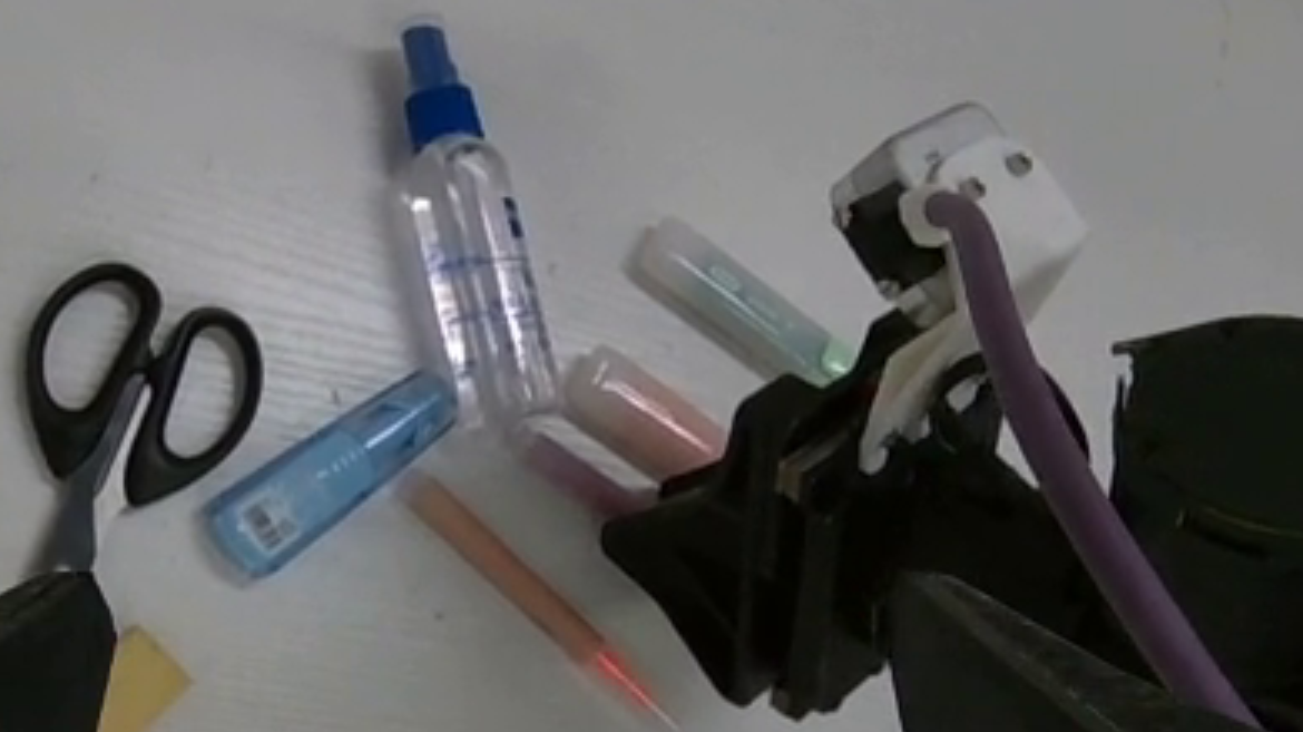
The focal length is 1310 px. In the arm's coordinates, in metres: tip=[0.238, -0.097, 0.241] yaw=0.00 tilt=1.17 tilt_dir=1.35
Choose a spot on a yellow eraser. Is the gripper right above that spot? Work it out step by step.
Yellow eraser: at (148, 680)
Spot straight below the gripper: (145, 690)
Offset right in the picture ≈ 0.001 m
Offset up in the picture ≈ 0.002 m
Picture right, in the arm's axes = (cos(yaw), sin(yaw)) = (cos(0.00), sin(0.00)) = (1.000, 0.000)
Picture up, in the arm's axes = (-sin(yaw), cos(yaw)) = (0.000, 1.000)
Move = offset right × picture right + offset up × picture up = 0.001 × (1.000, 0.000) + 0.002 × (0.000, 1.000) = (0.001, 0.002) m
Target = tip + move = (0.238, -0.097) + (0.001, 0.002) = (0.239, -0.095) m
Length of the move = √(0.001² + 0.002²) = 0.002 m
Lined up (within 0.02 m)? 0.002 < 0.02, so yes
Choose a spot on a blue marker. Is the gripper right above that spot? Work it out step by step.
Blue marker: at (282, 506)
Spot straight below the gripper: (145, 690)
Offset right in the picture ≈ 0.034 m
Offset up in the picture ≈ 0.051 m
Picture right, in the arm's axes = (cos(yaw), sin(yaw)) = (cos(0.00), sin(0.00)) = (1.000, 0.000)
Picture up, in the arm's axes = (-sin(yaw), cos(yaw)) = (0.000, 1.000)
Move = offset right × picture right + offset up × picture up = 0.034 × (1.000, 0.000) + 0.051 × (0.000, 1.000) = (0.034, 0.051) m
Target = tip + move = (0.238, -0.097) + (0.034, 0.051) = (0.272, -0.046) m
Length of the move = √(0.034² + 0.051²) = 0.061 m
Lined up (within 0.02 m)? 0.061 ≥ 0.02, so no
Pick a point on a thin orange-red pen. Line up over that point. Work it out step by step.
Thin orange-red pen: at (429, 503)
Spot straight below the gripper: (145, 690)
Offset right in the picture ≈ 0.081 m
Offset up in the picture ≈ 0.057 m
Picture right, in the arm's axes = (cos(yaw), sin(yaw)) = (cos(0.00), sin(0.00)) = (1.000, 0.000)
Picture up, in the arm's axes = (-sin(yaw), cos(yaw)) = (0.000, 1.000)
Move = offset right × picture right + offset up × picture up = 0.081 × (1.000, 0.000) + 0.057 × (0.000, 1.000) = (0.081, 0.057) m
Target = tip + move = (0.238, -0.097) + (0.081, 0.057) = (0.319, -0.040) m
Length of the move = √(0.081² + 0.057²) = 0.099 m
Lined up to begin with (within 0.02 m)? 0.099 ≥ 0.02, so no
